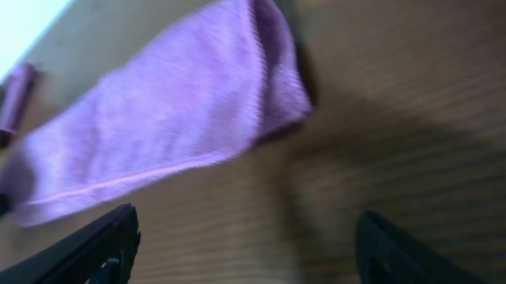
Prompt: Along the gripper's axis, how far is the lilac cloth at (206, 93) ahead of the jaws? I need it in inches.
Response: 3.1 inches

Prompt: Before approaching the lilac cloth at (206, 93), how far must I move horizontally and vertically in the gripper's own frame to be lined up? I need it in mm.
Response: left: 22 millimeters, then up: 20 millimeters

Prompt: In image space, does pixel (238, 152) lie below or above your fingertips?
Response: above

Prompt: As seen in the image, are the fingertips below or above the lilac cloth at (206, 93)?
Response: below

